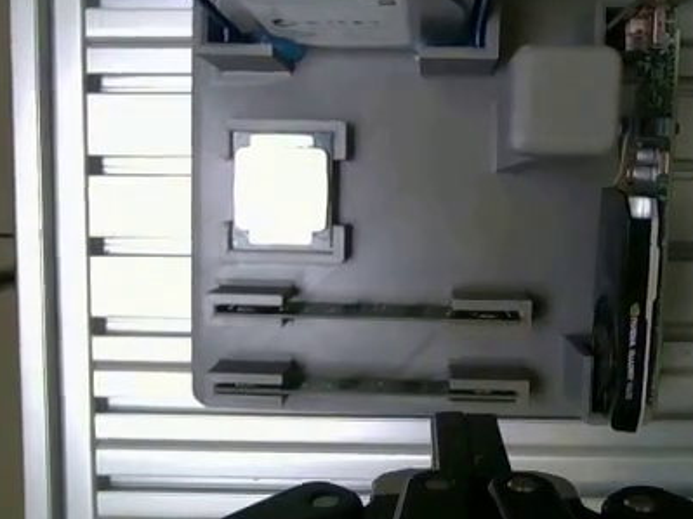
[INFO] estimated depth of the spot at pixel column 52, row 377 (millimetres): 363
[INFO] the spot at pixel column 525, row 502 distance from viewpoint (millimetres): 104
[INFO] the spot at pixel column 546, row 268 distance to camera (millimetres): 314
[INFO] the spot at pixel column 268, row 485 depth value (millimetres): 351
[INFO] lens-to-spot at pixel column 495, row 313 distance (millimetres): 303
[INFO] the spot at pixel column 153, row 370 z-depth (millimetres): 353
